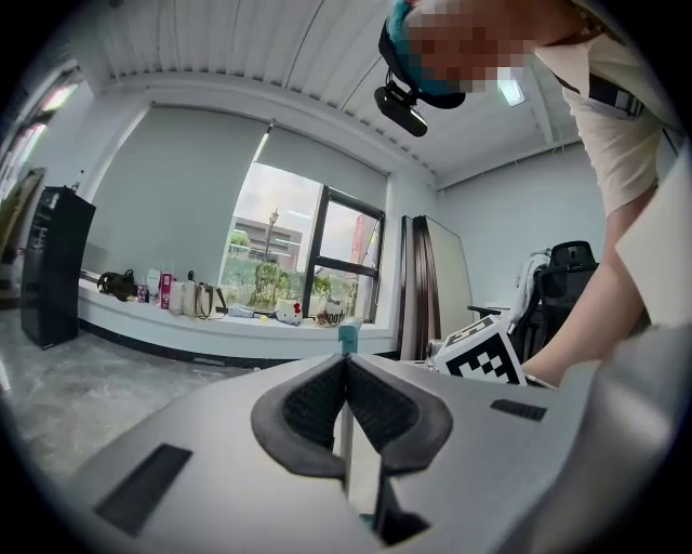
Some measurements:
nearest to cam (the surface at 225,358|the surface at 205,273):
the surface at 225,358
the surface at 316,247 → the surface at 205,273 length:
3.7 feet
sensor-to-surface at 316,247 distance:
5.8 feet
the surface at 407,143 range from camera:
6.3 feet
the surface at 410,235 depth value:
6.7 feet
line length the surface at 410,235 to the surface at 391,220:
1.1 feet
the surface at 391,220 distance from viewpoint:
7.0 feet
